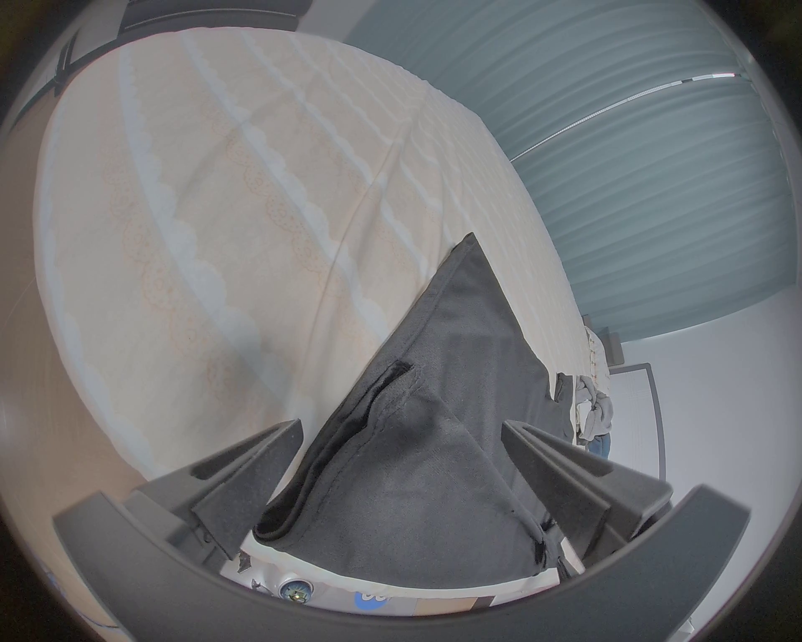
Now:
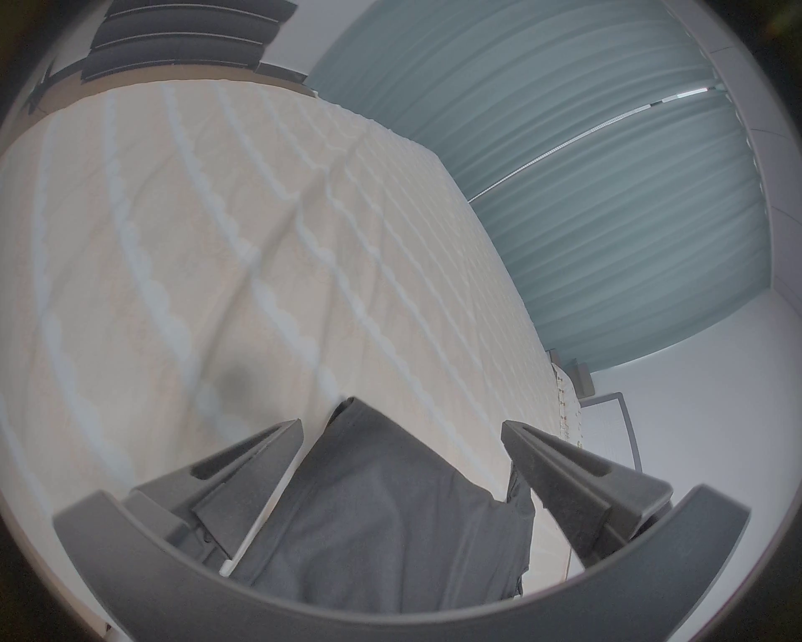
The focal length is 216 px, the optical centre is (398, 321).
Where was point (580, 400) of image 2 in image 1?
[610, 367]
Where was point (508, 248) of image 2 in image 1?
[547, 209]
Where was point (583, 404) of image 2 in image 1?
[612, 371]
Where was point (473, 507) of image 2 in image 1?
[537, 377]
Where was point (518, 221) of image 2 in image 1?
[556, 183]
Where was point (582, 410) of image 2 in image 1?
[611, 376]
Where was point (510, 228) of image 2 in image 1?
[549, 190]
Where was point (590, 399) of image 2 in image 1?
[619, 367]
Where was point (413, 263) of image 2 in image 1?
[480, 187]
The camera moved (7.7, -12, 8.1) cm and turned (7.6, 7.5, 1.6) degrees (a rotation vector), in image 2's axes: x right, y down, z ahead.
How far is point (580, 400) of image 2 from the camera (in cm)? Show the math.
Match in image 1: (610, 367)
Lens distortion: too large to triangulate
Depth ≈ 134.1 cm
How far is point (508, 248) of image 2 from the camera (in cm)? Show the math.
Match in image 1: (547, 209)
Lens distortion: too large to triangulate
Depth ≈ 130.6 cm
